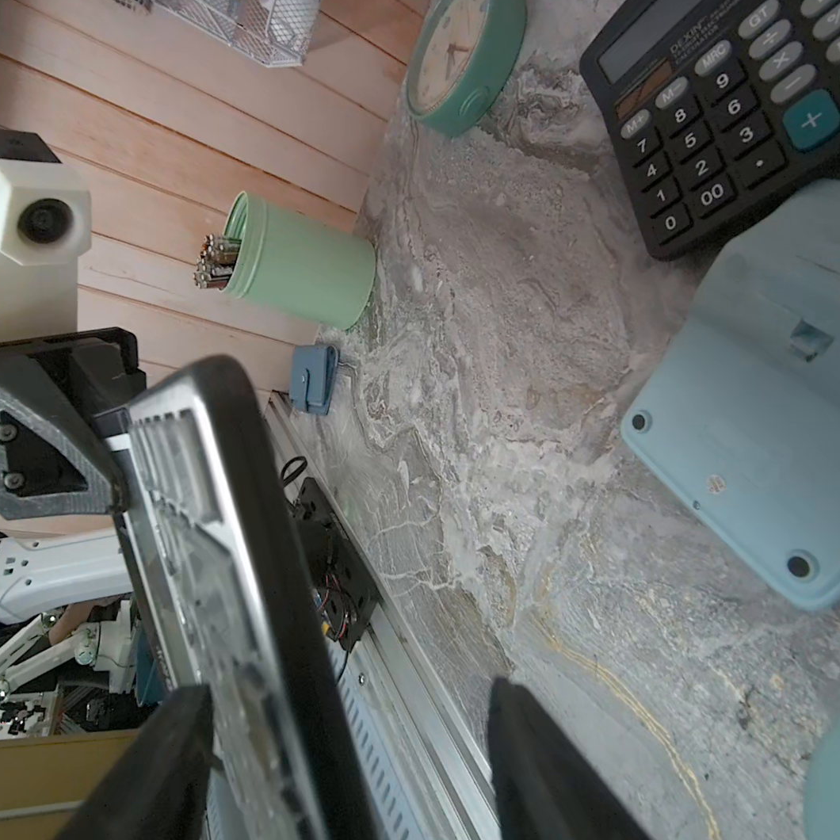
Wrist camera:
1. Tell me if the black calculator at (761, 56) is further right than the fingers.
Yep.
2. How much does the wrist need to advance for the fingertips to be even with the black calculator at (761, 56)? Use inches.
The forward distance from the fingertips along the gripper's axis to the black calculator at (761, 56) is 9.4in.
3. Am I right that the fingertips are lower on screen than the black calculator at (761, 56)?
Yep.
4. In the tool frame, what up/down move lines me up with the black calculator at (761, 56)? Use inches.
For the arm to point straight at the black calculator at (761, 56), its up/down shift in the gripper's own frame is 4.5in up.
